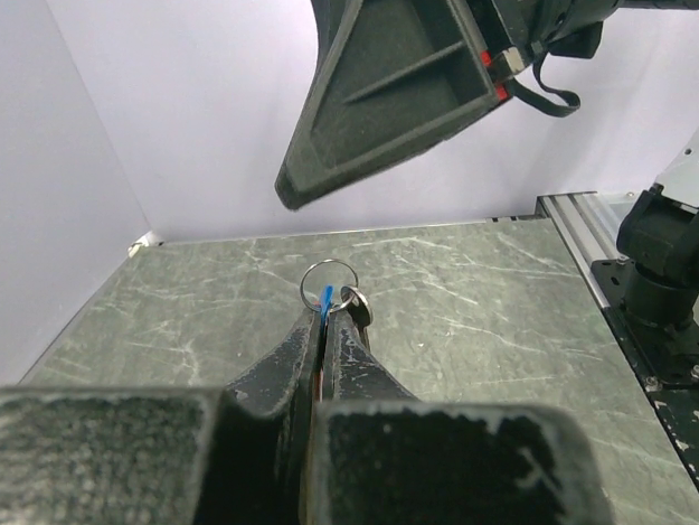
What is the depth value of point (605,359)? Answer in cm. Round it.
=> 45 cm.
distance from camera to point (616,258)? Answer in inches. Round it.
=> 23 in.
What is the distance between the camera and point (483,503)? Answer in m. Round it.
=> 0.03 m.
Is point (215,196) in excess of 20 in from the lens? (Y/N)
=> Y.
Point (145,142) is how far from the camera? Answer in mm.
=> 736 mm.
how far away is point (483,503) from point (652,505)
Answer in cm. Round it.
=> 42 cm.
